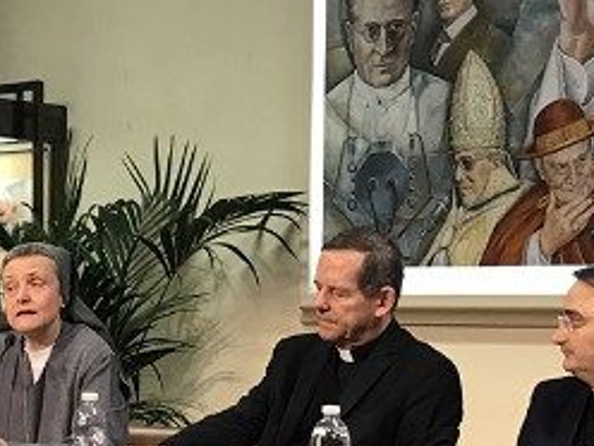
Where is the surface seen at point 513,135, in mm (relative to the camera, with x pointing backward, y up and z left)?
(-4667, 255, -633)

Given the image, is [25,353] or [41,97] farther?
[41,97]

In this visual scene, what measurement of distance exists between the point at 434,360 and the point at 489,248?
1.25m

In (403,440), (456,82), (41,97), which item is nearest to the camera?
(403,440)

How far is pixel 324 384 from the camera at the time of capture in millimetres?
3629

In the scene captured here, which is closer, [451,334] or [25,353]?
[25,353]

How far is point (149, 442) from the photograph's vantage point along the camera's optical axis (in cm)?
409

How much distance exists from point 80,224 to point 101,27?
39.4 inches

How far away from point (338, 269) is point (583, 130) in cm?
128

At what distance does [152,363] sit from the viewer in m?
5.55

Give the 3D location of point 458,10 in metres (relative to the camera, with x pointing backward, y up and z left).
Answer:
(-4.84, 0.64, -0.49)

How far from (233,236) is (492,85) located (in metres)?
1.17

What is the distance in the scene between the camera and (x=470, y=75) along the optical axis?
478cm

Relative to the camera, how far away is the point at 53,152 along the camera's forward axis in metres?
6.03

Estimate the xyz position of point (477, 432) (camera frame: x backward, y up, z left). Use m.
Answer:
(-4.80, -0.63, -0.55)

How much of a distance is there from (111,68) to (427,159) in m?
1.55

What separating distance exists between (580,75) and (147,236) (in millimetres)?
1590

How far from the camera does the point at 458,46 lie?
4.83 meters

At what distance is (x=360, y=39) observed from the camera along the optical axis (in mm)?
5082

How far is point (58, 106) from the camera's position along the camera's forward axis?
602 cm

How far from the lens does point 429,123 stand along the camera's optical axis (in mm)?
4869

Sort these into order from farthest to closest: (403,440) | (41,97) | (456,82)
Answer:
(41,97)
(456,82)
(403,440)
